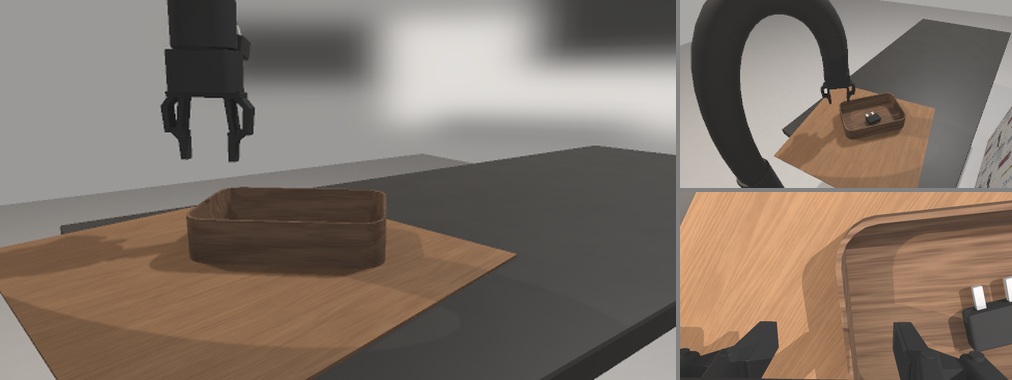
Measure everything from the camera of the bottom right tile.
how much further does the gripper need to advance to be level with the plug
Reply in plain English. Around 6.8 centimeters forward.
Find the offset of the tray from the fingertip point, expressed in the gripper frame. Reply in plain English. It's 5.6 centimeters to the right, 0.3 centimeters up and 8.5 centimeters forward.
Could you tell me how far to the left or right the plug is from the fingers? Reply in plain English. From here, 10.0 centimeters to the right.
